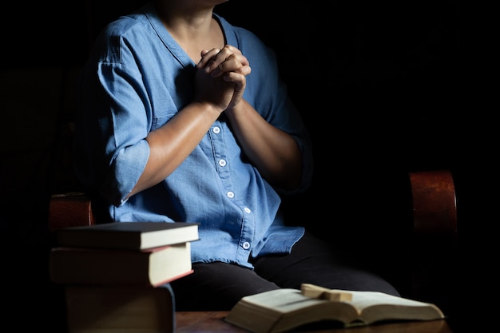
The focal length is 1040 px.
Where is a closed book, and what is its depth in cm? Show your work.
Pixel: (121, 264)
Edges: (50, 267), (191, 263)
Size in pixels = √((191 − 50)² + (267 − 263)²) = 141 px
Physical size ≈ 20.3 cm
Distance = focal length × physical size / size in pixels = 1040 × 20.3 / 141 = 149.7 cm
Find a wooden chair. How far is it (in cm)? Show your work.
Pixel: (422, 237)
Edges: (49, 212), (454, 237)
Size in pixels = √((454 − 49)² + (237 − 212)²) = 406 px
Physical size ≈ 70.8 cm
Distance = focal length × physical size / size in pixels = 1040 × 70.8 / 406 = 181.4 cm
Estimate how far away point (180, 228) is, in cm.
152.8
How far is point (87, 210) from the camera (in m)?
1.77
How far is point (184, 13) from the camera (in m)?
1.98
